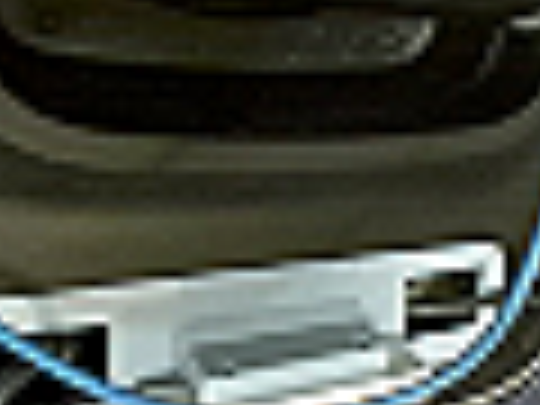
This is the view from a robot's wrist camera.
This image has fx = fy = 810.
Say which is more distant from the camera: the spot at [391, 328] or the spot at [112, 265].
The spot at [391, 328].

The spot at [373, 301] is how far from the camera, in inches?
12.1 inches.

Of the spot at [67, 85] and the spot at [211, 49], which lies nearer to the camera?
The spot at [67, 85].

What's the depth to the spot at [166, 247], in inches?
10.5 inches.

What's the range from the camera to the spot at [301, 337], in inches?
11.2 inches.

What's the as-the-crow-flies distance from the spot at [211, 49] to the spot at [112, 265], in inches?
3.5 inches.

